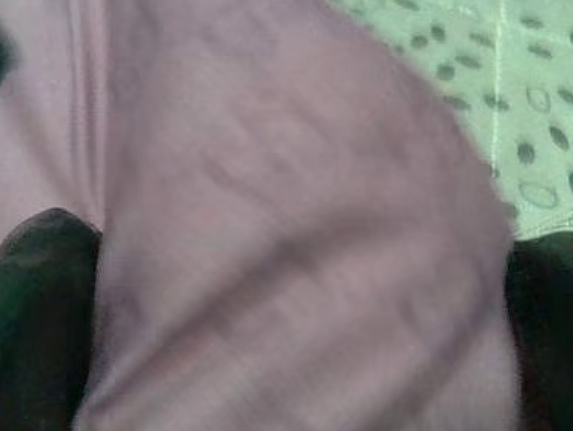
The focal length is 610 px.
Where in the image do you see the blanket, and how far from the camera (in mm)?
(292, 241), 76 mm

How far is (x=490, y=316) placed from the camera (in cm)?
8.7

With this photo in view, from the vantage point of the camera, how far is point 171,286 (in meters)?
0.07

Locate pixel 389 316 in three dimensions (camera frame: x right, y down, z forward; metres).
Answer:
(0.013, 0.013, 0.076)

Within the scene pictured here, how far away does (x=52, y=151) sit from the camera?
0.10 meters

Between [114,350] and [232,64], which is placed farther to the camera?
[232,64]

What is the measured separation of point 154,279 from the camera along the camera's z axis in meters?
0.07

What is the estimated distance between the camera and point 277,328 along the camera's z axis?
70mm

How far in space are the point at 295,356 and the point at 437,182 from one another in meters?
0.04

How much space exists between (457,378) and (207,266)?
35 millimetres

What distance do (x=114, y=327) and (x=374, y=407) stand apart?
0.03 metres

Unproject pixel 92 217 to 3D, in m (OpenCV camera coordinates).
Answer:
(-0.032, 0.000, 0.100)

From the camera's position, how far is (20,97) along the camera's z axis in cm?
10.6

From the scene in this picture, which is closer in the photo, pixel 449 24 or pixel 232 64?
pixel 232 64

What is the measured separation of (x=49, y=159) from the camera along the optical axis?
0.10 metres

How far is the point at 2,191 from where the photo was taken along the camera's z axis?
0.323 ft

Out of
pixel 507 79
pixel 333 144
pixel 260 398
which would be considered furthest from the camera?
pixel 507 79
